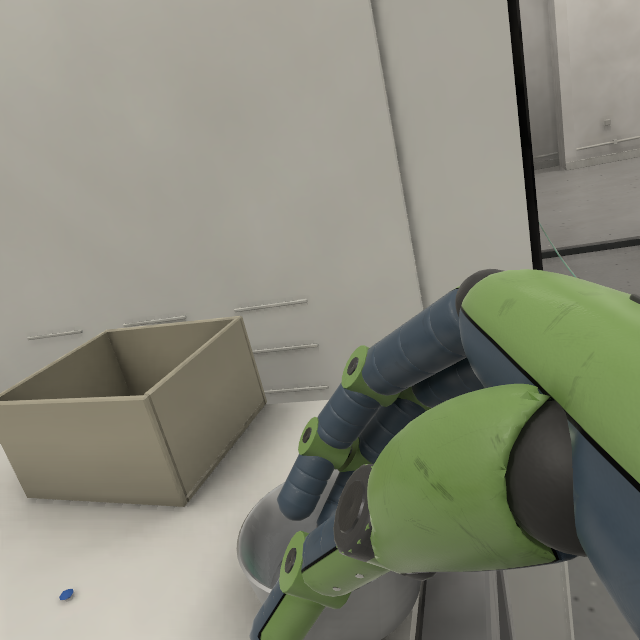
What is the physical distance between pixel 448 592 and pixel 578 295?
15.4 centimetres

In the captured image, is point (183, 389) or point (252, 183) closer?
point (183, 389)

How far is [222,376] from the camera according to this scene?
1.088 feet

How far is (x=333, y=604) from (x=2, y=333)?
0.536m

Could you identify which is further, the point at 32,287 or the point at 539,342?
the point at 32,287

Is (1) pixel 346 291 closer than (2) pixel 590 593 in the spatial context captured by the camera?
Yes

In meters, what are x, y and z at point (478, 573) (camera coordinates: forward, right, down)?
(0.207, 0.062, 0.099)

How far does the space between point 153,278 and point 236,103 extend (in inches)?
6.86

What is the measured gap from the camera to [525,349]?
0.089 meters

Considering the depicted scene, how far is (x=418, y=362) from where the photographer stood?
147mm

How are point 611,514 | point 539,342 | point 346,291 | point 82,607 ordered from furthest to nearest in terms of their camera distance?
point 346,291
point 82,607
point 539,342
point 611,514

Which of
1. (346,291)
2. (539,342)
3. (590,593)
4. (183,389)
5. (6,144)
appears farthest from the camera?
(590,593)

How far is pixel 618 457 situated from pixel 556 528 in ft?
0.054

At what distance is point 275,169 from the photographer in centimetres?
42.0

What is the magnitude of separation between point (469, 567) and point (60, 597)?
22.4cm

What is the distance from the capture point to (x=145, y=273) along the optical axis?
487 mm

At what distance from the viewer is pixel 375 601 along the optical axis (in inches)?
7.11

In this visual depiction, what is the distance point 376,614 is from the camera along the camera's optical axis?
183 mm

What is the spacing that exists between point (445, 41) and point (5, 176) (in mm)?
396

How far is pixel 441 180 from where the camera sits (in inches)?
15.66

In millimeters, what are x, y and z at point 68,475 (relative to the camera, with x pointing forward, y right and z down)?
(310, -146, 90)

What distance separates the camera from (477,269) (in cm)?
41.6

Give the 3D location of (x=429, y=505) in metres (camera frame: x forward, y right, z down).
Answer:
(0.088, 0.018, 0.031)
